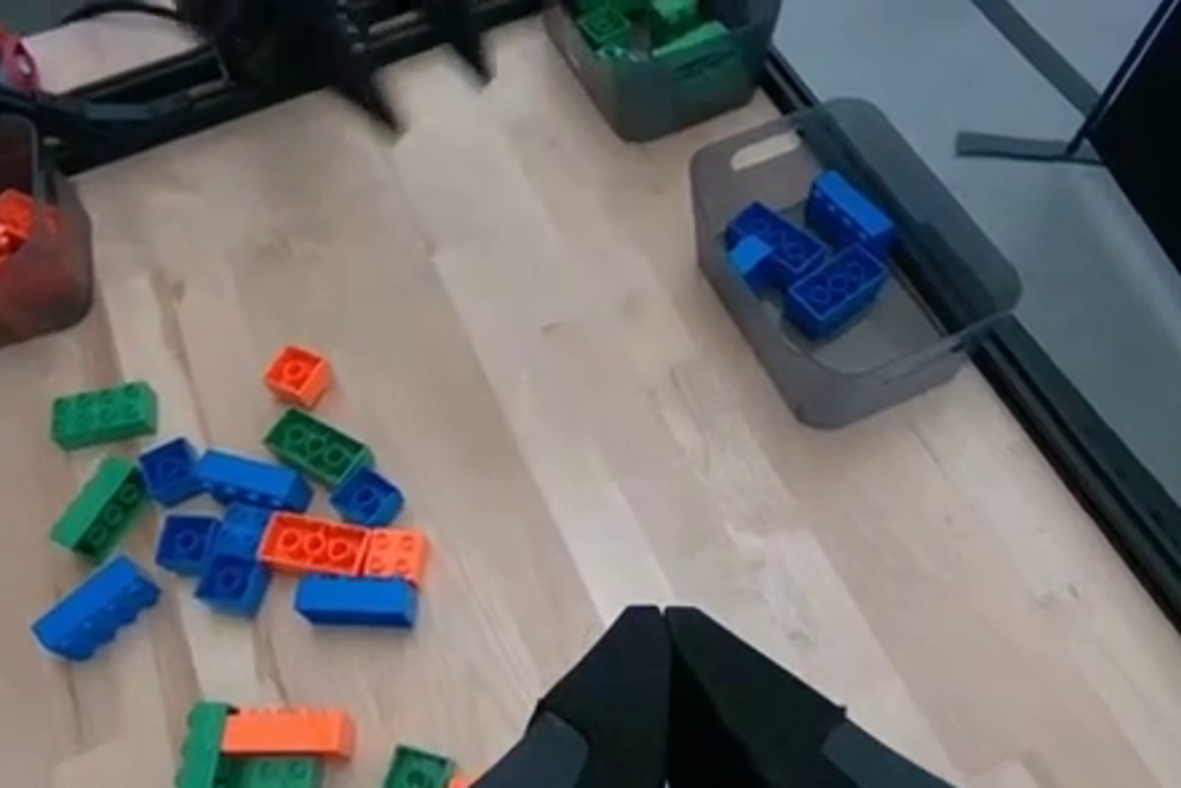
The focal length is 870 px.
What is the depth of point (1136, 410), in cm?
146.8
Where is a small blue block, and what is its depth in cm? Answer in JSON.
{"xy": [188, 532], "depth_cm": 53.8}
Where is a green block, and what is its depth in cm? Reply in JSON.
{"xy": [97, 415], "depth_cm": 57.6}
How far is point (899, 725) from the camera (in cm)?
48.4
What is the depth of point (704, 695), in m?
0.08
